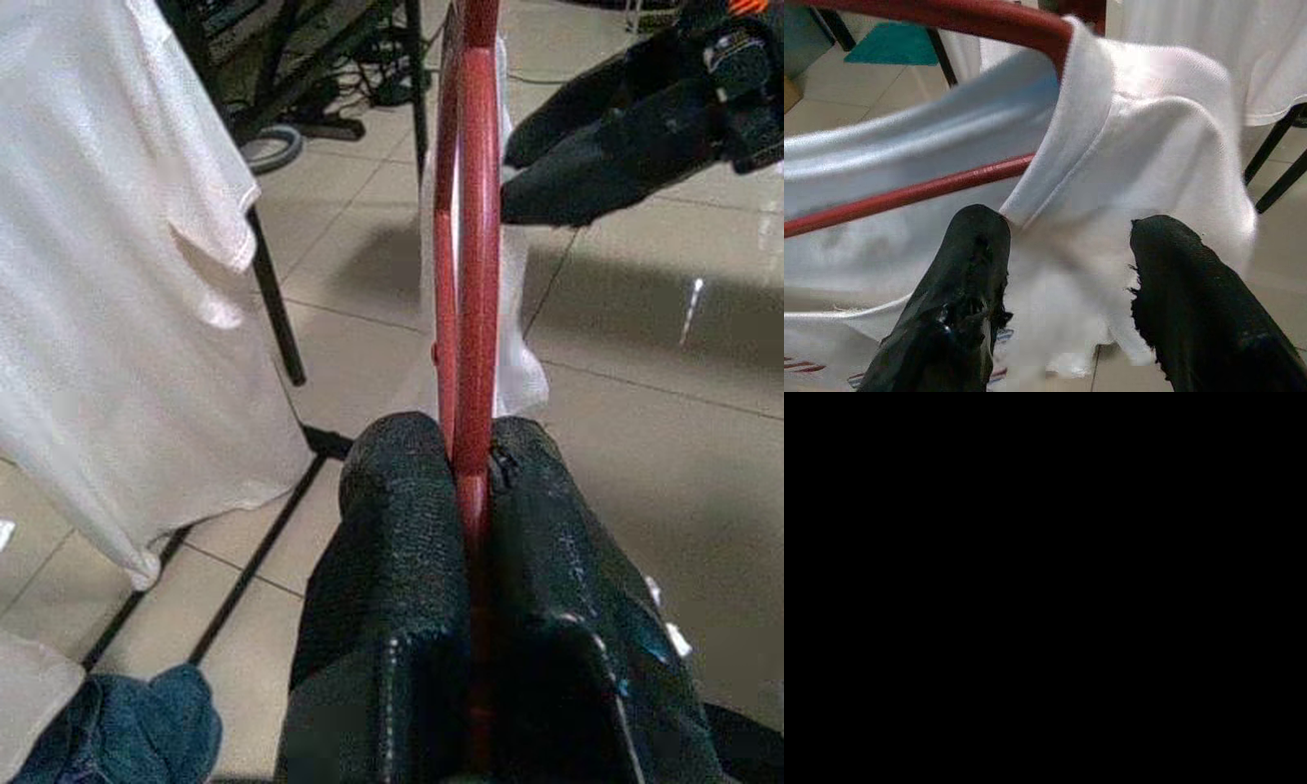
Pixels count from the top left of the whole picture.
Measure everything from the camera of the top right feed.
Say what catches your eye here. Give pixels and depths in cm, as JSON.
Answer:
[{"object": "red bar", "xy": [947, 187], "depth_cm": 10.0}]

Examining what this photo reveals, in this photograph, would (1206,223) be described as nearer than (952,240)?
No

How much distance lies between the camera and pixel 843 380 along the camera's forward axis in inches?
8.82

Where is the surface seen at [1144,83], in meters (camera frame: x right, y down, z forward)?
(0.027, -0.030, 0.090)

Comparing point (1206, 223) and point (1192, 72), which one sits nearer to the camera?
point (1192, 72)

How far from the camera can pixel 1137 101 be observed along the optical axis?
0.089 meters

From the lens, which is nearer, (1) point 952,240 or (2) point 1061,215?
(1) point 952,240

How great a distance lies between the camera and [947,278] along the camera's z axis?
6.4 cm

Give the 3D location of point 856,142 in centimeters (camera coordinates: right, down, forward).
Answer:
(-5.7, -1.5, 9.9)

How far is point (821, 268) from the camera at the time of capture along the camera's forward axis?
12.8cm

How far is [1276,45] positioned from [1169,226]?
0.460 meters

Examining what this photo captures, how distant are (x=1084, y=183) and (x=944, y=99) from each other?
47 mm

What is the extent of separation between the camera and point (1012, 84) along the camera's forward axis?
0.286ft

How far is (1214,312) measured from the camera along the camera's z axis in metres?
0.061

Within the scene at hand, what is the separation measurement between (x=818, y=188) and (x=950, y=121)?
5.0 centimetres

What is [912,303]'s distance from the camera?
62mm

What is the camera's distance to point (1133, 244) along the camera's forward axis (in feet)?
0.329
